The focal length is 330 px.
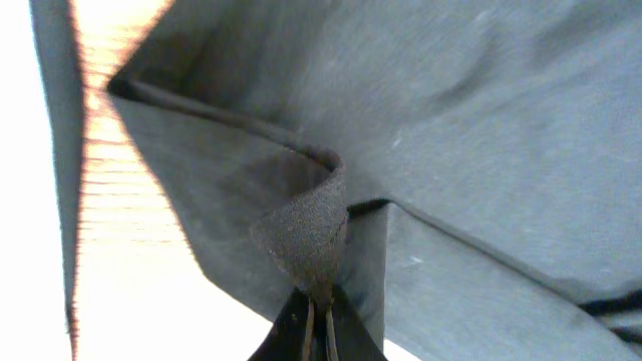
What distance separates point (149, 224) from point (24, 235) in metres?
0.060

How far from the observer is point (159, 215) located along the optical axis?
0.183 m

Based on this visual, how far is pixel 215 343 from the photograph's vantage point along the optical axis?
22.0 centimetres

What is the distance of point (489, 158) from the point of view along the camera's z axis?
189 mm

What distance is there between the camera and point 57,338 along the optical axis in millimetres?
191

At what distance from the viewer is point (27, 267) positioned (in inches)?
6.85

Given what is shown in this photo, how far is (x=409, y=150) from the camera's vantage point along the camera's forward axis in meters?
0.185

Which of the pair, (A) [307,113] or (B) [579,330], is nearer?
(A) [307,113]

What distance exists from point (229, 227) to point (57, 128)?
0.094 metres

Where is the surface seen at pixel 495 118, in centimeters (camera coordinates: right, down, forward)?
(9.7, -3.5, 18.1)

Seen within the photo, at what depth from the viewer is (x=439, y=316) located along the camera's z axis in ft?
0.716

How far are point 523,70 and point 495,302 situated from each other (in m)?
0.147

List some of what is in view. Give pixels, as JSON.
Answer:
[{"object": "black cloth", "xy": [312, 226]}]

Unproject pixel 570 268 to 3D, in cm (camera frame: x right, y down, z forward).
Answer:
(17.2, 6.0, 22.3)

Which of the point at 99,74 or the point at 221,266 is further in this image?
the point at 221,266

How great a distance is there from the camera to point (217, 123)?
0.168 meters

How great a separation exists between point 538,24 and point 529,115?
4.8 centimetres

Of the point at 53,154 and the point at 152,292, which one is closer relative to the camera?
the point at 53,154
